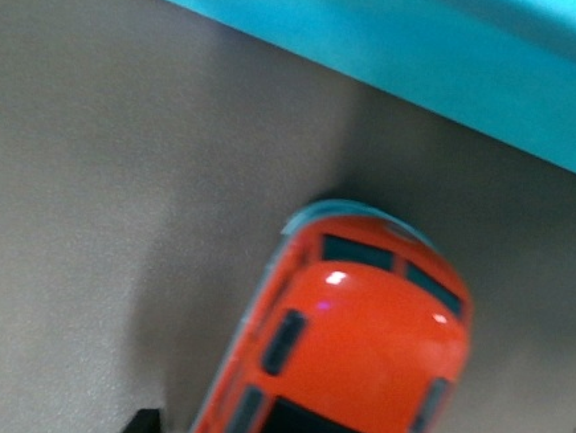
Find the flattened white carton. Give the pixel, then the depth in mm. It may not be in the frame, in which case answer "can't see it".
can't see it
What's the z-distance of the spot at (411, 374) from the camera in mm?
100
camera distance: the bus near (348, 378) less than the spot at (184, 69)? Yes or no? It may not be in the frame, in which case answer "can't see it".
yes
